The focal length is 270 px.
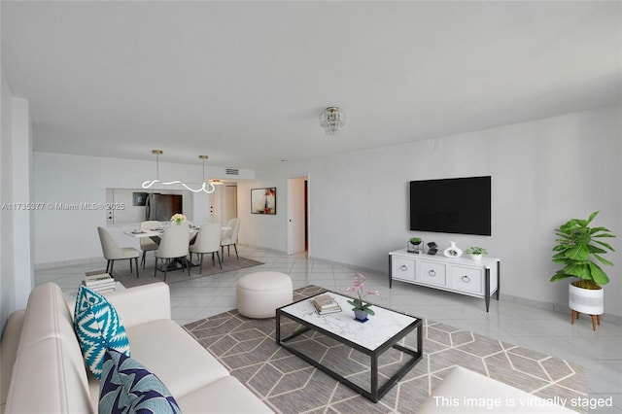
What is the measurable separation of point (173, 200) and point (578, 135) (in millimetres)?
7804

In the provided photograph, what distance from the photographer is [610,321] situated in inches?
115

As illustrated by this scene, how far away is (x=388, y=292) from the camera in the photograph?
157 inches

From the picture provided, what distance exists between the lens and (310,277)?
4785mm

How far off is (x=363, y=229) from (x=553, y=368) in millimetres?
3273

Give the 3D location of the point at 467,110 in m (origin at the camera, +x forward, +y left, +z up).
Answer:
(2.95, -1.70, 1.05)

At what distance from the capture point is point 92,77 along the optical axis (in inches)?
84.4

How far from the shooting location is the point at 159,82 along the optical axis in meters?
2.23

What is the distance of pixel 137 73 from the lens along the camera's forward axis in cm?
208

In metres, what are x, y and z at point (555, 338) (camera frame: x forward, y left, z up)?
(2.61, -2.34, -1.26)

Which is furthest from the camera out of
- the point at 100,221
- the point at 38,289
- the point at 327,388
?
the point at 100,221

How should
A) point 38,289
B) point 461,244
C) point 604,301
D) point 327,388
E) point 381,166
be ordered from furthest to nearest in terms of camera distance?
point 381,166 → point 461,244 → point 604,301 → point 327,388 → point 38,289

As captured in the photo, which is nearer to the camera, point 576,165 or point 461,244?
point 576,165

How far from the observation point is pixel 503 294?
3.63 metres

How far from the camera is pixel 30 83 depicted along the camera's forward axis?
2.23 meters

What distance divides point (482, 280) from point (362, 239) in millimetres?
2203

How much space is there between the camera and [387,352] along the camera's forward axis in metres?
2.38

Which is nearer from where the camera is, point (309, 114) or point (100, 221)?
point (309, 114)

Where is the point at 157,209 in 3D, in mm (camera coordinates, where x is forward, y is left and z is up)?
(6891, 3863, -61)

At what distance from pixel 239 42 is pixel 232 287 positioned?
3477mm

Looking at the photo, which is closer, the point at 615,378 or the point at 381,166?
the point at 615,378

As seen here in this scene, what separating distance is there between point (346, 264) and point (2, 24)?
514 centimetres

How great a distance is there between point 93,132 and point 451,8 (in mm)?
4423
